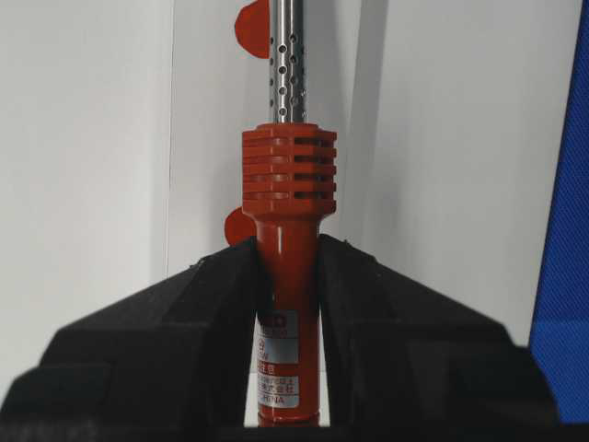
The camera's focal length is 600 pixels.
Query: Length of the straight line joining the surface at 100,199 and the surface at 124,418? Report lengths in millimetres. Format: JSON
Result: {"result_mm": 137}
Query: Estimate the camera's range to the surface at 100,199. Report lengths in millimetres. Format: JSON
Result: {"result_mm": 192}
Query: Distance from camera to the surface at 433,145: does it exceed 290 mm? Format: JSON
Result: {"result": false}
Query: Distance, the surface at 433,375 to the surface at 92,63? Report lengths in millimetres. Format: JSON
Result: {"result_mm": 151}
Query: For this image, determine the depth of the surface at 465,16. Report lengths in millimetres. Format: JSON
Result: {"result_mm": 196}
